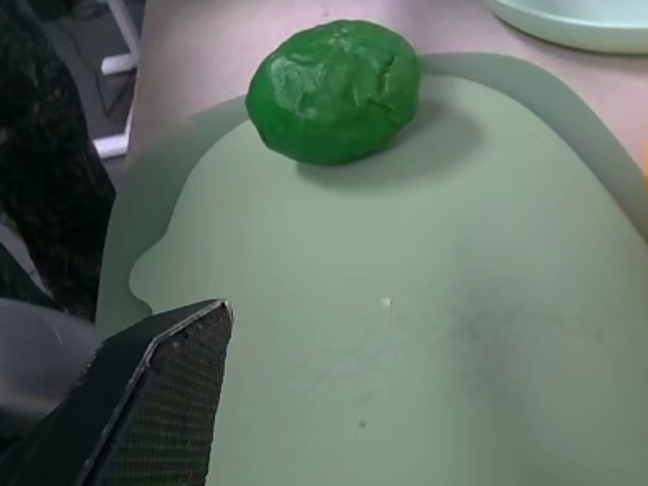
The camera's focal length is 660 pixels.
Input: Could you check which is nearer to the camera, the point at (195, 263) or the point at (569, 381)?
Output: The point at (569, 381)
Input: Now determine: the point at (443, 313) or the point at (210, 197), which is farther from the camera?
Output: The point at (210, 197)
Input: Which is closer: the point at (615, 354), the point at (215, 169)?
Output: The point at (615, 354)
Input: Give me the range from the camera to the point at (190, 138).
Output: 30.4 cm
